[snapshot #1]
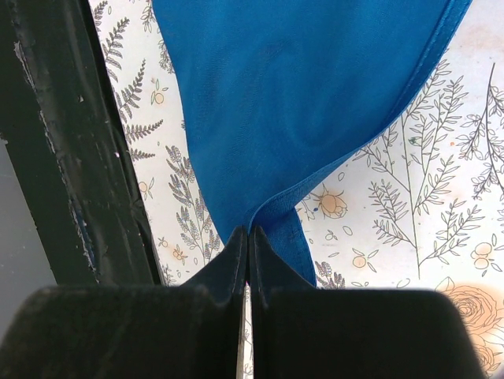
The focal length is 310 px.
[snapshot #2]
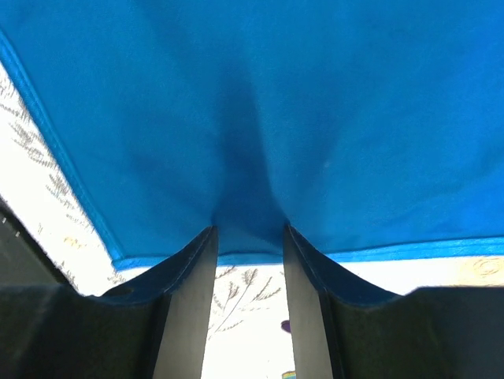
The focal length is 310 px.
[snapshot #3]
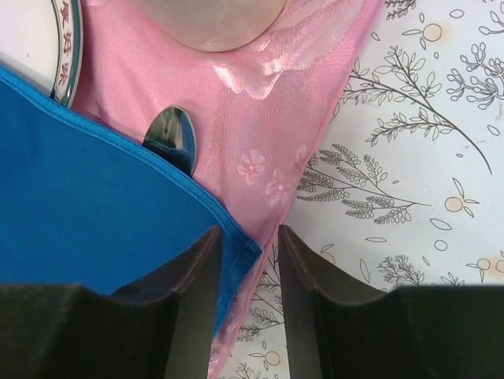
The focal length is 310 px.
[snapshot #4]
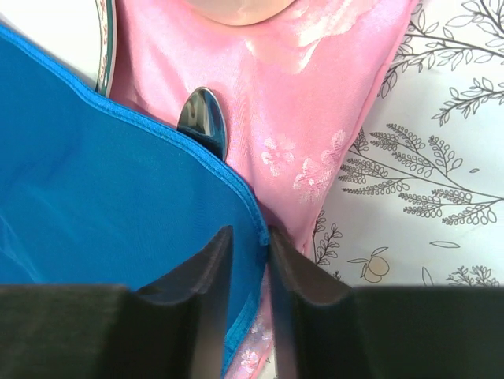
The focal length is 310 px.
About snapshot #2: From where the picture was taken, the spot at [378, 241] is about 0.149 meters away.
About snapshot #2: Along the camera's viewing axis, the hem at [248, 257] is 0.163 meters out.
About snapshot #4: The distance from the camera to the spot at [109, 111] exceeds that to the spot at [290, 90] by 0.039 meters.
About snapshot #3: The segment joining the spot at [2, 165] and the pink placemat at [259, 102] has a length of 0.170 meters.
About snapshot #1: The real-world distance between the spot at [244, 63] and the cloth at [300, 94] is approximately 0.042 meters.
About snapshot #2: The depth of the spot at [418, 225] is 0.141 meters.
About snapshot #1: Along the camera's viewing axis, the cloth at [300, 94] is 0.194 meters out.
